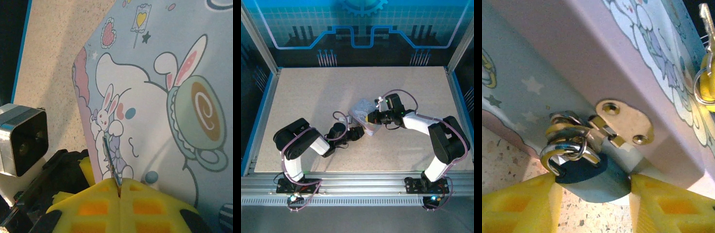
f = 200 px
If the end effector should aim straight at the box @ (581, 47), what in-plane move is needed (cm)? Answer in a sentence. Aiming the tool tip at the box @ (581, 47) without moving forward requires 0.3 cm to the left and 6.4 cm up.
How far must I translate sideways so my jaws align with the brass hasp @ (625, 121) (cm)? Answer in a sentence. The lateral move that lines the hand up with the brass hasp @ (625, 121) is 0.9 cm to the right.
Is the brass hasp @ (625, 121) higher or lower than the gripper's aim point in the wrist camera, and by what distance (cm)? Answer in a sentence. To line the gripper up with the brass hasp @ (625, 121) in its own frame, it must move 4.3 cm up.
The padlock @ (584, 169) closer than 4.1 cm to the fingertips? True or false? True.
